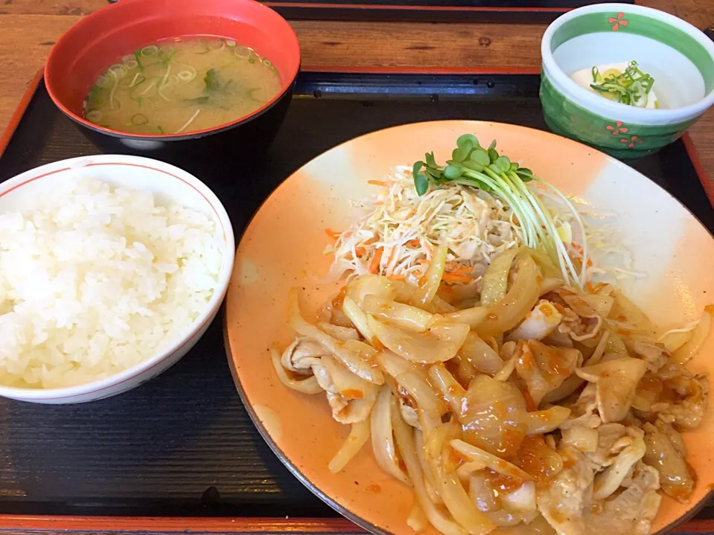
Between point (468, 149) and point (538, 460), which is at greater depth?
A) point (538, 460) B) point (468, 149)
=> B
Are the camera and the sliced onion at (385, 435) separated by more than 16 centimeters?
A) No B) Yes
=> B
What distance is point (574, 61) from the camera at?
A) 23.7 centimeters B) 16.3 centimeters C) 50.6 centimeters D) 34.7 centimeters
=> C
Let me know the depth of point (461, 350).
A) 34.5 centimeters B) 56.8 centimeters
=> A
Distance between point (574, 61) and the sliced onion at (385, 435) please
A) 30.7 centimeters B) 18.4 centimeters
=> A
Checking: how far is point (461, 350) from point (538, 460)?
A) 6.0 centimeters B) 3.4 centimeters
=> A
